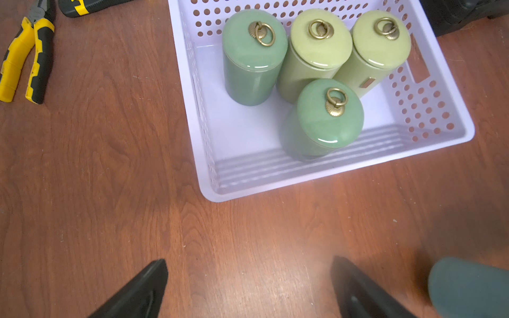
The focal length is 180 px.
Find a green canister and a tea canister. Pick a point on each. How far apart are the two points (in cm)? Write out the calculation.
Green canister: at (255, 44), depth: about 20.4 cm
Tea canister: at (319, 52), depth: about 21.1 cm
Difference across the image: about 7.6 cm
Depth difference = 21.1 - 20.4 = 0.7 cm
Distance = sqrt(difference across the image^2 + depth difference^2) = sqrt(7.6^2 + 0.7^2) = 7.6 cm
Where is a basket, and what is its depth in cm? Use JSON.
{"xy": [417, 119], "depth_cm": 27.1}
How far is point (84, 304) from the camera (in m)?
0.218
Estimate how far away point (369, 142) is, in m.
0.295
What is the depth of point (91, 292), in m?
0.221
